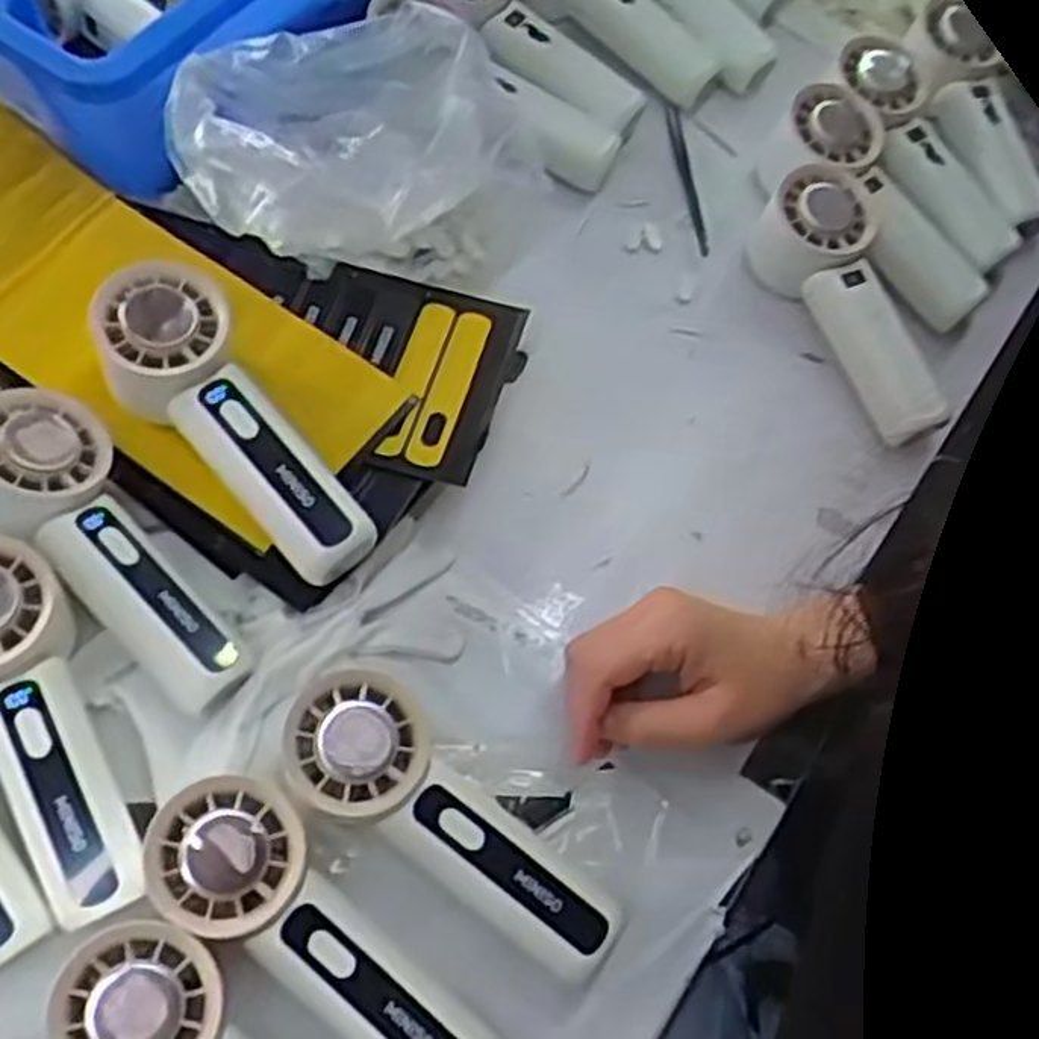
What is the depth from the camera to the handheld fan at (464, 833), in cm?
42.9
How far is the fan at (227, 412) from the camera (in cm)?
46.5
